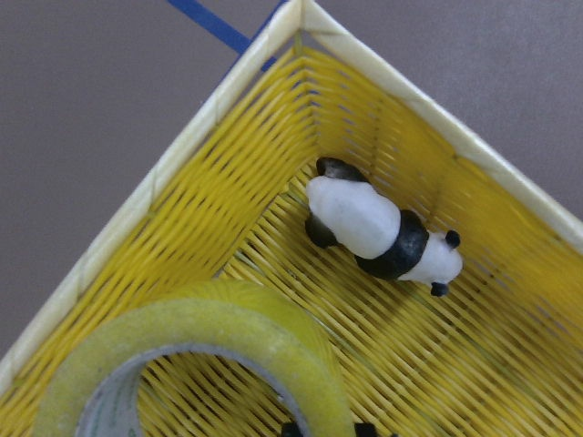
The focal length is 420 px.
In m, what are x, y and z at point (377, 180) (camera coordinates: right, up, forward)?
(0.044, 0.019, 0.217)

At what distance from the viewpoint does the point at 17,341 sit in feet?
0.57

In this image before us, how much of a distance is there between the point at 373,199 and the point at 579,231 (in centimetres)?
7.9

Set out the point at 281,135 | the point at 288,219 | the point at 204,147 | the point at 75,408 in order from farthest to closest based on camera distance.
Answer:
1. the point at 288,219
2. the point at 281,135
3. the point at 204,147
4. the point at 75,408

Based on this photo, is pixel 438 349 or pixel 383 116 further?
pixel 438 349

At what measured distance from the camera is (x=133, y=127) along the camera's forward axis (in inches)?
9.45

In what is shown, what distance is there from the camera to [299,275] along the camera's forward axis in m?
0.22

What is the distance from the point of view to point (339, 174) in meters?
0.20

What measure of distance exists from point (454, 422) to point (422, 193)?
0.12 metres

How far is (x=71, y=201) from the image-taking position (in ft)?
0.79

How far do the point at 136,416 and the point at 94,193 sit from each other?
0.434ft

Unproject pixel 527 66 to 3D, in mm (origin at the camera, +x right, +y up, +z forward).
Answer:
(131, 84, 232)

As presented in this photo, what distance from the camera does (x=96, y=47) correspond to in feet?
0.80

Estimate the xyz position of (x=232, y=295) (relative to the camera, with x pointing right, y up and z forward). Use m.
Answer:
(-0.016, -0.022, 0.116)

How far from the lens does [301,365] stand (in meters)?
0.11

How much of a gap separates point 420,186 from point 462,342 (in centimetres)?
8.6

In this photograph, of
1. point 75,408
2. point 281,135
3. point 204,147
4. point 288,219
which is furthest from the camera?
point 288,219

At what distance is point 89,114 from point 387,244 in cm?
18.3

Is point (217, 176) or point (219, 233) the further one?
point (219, 233)

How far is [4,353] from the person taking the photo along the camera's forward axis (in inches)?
9.39

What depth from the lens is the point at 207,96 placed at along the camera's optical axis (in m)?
0.24

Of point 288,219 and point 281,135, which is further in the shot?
point 288,219

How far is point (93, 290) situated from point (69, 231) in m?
0.08
